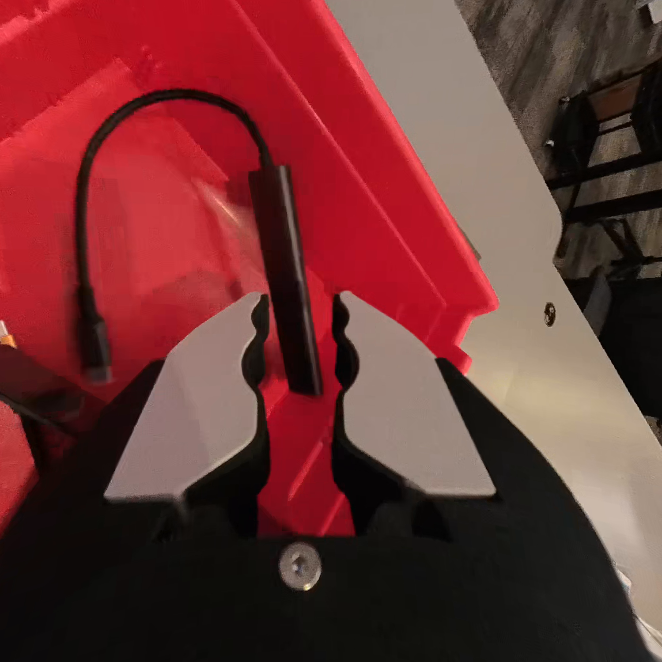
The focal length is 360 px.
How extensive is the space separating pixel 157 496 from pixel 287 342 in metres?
0.107

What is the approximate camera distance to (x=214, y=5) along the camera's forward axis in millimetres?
121

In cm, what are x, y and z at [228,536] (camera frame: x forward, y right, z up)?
(5.7, -1.7, -3.3)

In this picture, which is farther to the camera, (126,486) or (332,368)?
(332,368)

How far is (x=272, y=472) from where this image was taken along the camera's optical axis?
0.188m

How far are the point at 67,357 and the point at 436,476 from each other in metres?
0.166

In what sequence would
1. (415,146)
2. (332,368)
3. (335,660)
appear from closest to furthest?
1. (335,660)
2. (332,368)
3. (415,146)

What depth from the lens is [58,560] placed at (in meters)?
0.053

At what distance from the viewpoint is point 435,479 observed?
0.069 metres

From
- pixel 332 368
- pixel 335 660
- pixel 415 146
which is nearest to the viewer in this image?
pixel 335 660

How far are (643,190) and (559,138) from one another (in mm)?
1669

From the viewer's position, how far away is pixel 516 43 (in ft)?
5.768

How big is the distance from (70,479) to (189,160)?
0.566ft

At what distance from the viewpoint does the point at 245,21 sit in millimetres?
122

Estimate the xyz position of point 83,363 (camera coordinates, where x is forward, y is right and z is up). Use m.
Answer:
(0.159, -0.118, -0.015)

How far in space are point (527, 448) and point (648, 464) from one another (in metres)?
1.010

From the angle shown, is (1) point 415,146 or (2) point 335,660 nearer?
(2) point 335,660

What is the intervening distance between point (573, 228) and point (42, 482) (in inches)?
103.66

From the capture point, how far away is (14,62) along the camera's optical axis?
10.9 centimetres

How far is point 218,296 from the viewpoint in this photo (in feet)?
0.648

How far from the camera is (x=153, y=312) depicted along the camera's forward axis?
0.176 metres

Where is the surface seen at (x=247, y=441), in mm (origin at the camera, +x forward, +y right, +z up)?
(72, -18, -22)

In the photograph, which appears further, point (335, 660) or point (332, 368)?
point (332, 368)
